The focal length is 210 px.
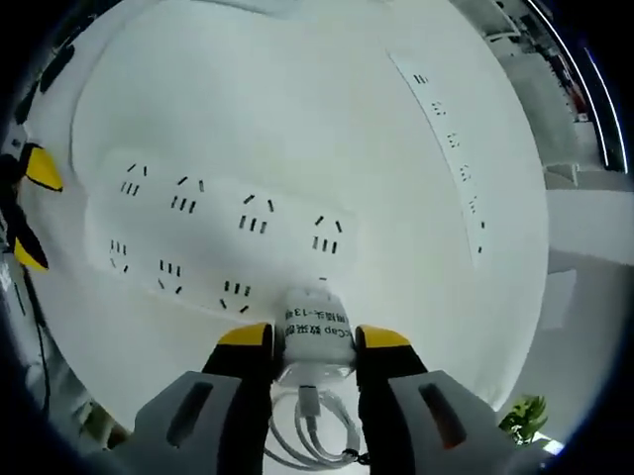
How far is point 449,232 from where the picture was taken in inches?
7.65

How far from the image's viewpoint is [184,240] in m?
0.10

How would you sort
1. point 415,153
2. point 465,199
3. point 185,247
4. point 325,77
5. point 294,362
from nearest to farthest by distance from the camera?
1. point 294,362
2. point 185,247
3. point 325,77
4. point 415,153
5. point 465,199

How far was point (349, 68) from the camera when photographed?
0.15 metres

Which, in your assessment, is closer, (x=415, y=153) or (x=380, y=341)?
(x=380, y=341)

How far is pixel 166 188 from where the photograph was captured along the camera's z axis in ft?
0.33

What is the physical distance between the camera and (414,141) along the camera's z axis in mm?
173

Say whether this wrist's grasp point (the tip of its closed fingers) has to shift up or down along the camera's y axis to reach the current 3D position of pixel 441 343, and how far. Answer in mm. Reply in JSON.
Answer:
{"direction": "down", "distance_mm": 83}

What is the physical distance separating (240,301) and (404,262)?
0.466 feet

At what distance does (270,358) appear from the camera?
0.08 meters

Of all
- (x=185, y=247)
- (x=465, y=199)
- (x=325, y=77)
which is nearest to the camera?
(x=185, y=247)

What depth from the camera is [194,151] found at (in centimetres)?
12.4

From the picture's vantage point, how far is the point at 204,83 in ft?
0.39

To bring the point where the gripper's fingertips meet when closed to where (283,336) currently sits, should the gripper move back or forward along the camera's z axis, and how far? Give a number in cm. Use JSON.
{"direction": "back", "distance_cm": 3.5}

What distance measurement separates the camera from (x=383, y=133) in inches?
6.43

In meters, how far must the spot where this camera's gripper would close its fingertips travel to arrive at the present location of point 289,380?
0.05

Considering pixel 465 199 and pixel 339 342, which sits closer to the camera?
pixel 339 342

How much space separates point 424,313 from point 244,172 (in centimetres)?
21.8

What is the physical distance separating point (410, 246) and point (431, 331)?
0.11 metres

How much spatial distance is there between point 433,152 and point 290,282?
18.9cm

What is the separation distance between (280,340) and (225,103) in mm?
166

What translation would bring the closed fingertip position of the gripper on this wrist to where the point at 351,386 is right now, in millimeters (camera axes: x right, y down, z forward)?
(26, 100, 49)

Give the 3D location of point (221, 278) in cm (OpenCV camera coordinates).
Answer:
(-5.5, 2.4, 11.2)

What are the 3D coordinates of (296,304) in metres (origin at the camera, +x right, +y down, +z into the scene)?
(-0.010, 0.036, 0.110)

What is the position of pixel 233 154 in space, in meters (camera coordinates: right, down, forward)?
(-0.058, -0.059, 0.133)

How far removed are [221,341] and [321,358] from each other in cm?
4.4
